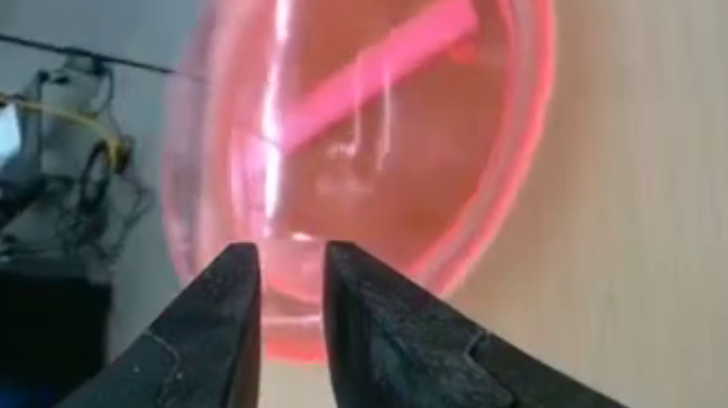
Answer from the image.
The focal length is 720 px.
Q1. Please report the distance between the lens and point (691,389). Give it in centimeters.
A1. Roughly 14.5 centimeters.

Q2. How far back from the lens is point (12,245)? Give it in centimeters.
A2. Roughly 241.6 centimeters.

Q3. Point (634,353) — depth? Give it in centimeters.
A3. Roughly 15.2 centimeters.

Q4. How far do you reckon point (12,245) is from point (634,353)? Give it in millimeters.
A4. Roughly 2621 millimeters.

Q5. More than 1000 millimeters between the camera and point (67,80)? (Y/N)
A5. Y.

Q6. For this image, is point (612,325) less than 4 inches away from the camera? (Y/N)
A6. N.

